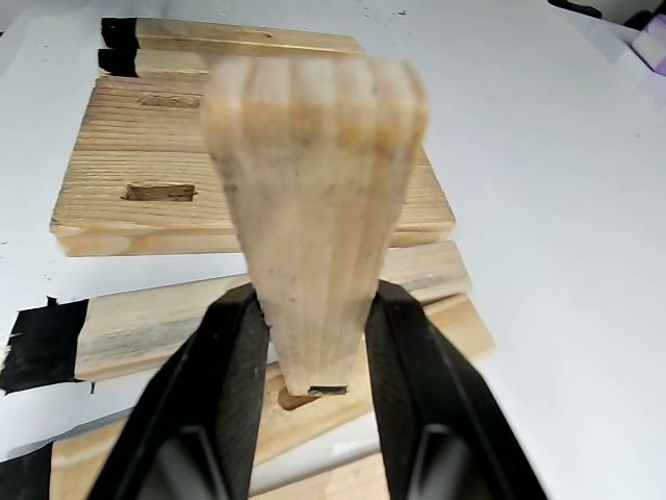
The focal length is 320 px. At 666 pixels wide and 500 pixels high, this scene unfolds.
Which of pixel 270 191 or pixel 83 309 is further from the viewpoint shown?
pixel 83 309

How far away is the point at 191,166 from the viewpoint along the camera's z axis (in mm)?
184

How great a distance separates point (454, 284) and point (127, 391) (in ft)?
0.57

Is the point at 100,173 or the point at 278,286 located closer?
the point at 278,286

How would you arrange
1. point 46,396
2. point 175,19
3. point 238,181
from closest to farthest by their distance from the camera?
1. point 238,181
2. point 46,396
3. point 175,19

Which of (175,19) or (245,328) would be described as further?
(175,19)

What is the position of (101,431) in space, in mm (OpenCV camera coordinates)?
(-89, 65, 125)

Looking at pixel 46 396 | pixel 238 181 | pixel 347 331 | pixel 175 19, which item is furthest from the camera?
pixel 175 19

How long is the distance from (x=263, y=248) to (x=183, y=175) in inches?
5.64

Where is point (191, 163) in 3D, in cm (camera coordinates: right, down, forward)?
(-7.9, -6.1, 18.5)

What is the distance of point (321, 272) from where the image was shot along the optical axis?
69 mm

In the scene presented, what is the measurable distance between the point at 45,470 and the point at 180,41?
30.7cm

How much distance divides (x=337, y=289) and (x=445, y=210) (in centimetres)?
15.9

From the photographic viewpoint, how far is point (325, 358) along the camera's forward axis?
10.5 centimetres

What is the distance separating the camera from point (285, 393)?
0.446ft

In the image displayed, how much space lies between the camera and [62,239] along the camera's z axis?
16.1 centimetres

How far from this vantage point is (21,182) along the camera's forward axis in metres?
0.19

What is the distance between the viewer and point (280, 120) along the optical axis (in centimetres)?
4.8

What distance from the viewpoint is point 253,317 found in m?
0.08

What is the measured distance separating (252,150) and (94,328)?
141 millimetres

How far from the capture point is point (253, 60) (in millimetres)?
50

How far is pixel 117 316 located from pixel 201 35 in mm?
258

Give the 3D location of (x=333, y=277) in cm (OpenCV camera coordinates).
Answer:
(0.1, 0.2, 7.1)
